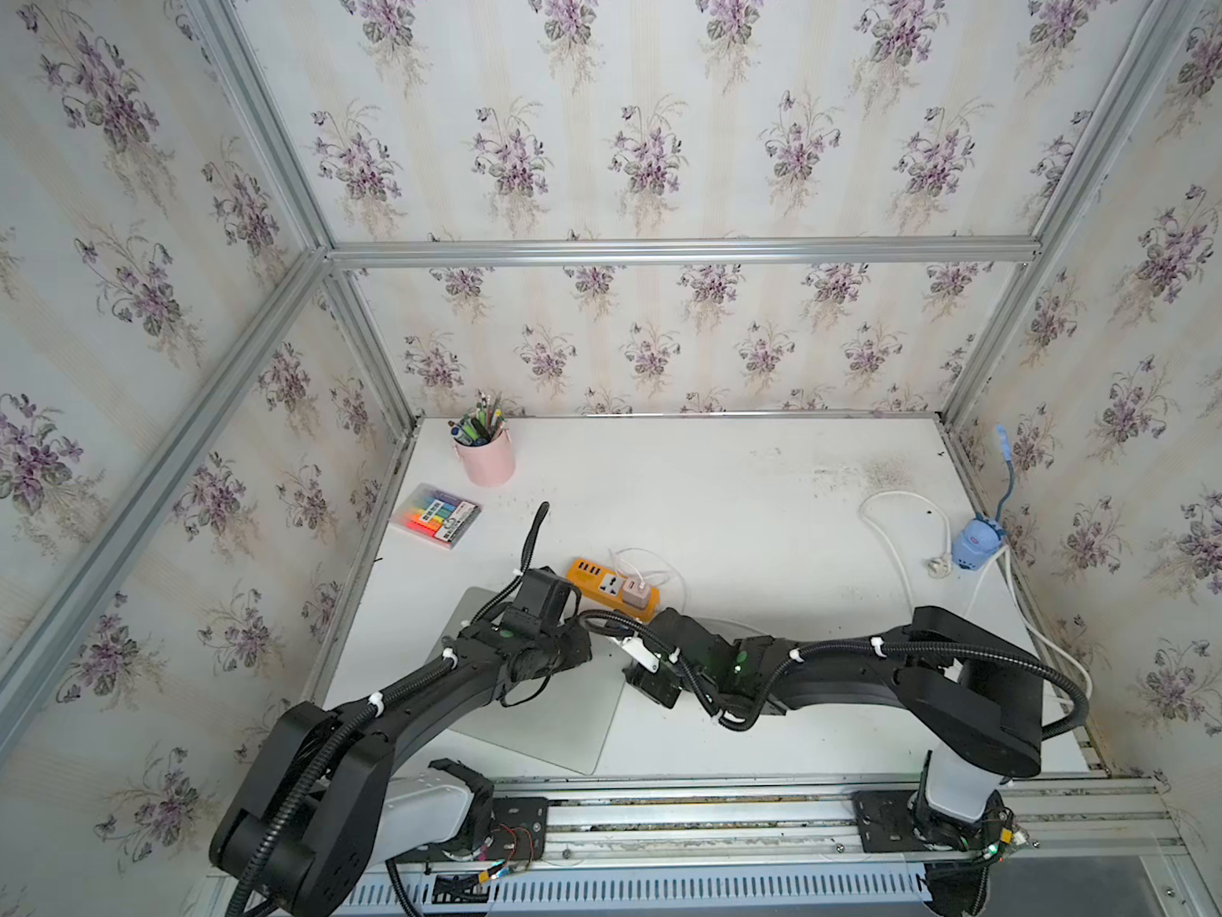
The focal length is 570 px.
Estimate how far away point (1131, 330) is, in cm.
82.3
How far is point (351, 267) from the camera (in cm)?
96.3
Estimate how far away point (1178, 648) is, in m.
0.752
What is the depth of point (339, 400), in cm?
102.6
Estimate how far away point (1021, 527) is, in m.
1.055
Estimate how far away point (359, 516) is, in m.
1.078
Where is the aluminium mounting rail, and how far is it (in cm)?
(1092, 813), 76.7 cm
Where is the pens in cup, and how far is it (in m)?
(477, 430), 1.022 m
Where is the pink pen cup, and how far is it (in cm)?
(493, 465), 106.2 cm
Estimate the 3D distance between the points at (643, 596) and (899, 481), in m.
0.570
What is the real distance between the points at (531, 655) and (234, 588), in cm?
45.1
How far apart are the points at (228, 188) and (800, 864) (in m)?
1.149
